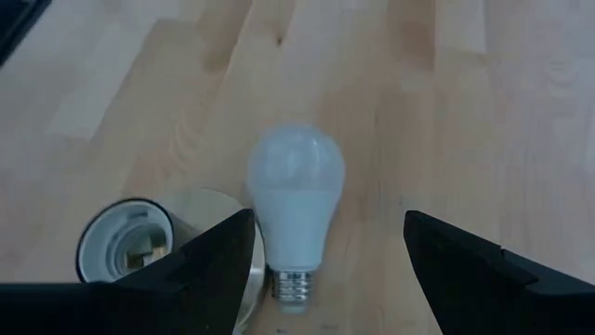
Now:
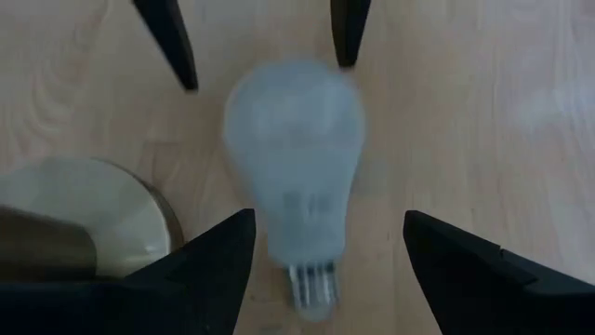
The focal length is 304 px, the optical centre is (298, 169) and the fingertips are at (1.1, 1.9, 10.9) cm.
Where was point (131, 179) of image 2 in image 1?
[239, 206]
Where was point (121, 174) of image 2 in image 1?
[232, 202]
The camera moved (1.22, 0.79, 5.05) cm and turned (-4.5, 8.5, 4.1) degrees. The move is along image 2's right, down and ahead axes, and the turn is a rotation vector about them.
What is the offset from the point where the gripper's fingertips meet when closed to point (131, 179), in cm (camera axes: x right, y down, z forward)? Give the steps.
Same point in image 1: (239, 206)
Lens distortion: small
Corrected for the turn = (239, 206) rotated by (4.5, -8.5, -4.1) degrees = (193, 189)
Shift in x = 193 - 131 = 62 px
Pixels from centre = 193 - 298 = -105 px
Depth = (focal length * move right - pixels from centre * move ahead) / shift = (304 * 1.22 - (-105) * 5.05) / 62 = (370.88 - (-530.25)) / 62 = 901.13 / 62 = 14.5 cm
Right of the camera = (x - centre x) * depth / focal length = (131 - 298) * 14.5 / 304 = -8.0 cm
Down from the camera = (y - centre y) * depth / focal length = (179 - 169) * 14.5 / 304 = 0.5 cm
From the fingertips = (right, down, depth) - fingertips = (-8.0, 0.5, 14.5) - (1.1, 1.9, 10.9) = (-9.1, -1.4, 3.6) cm
Between the fingers? no
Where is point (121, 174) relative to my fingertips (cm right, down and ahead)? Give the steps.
Same point in image 1: (232, 202)
Lens distortion: small
Corrected for the turn = (232, 202) rotated by (4.5, -8.5, -4.1) degrees = (185, 185)
Shift in x = 185 - 121 = 64 px
Pixels from centre = 185 - 298 = -113 px
Depth = (focal length * move right - pixels from centre * move ahead) / shift = (304 * 1.22 - (-113) * 5.05) / 64 = (370.88 - (-570.65)) / 64 = 941.53 / 64 = 14.7 cm
Right of the camera ~ -8.7 cm
Down from the camera ~ 0.3 cm
From the fingertips = (right, down, depth) - fingertips = (-8.7, 0.3, 14.7) - (1.1, 1.9, 10.9) = (-9.8, -1.6, 3.8) cm
Between the fingers? no
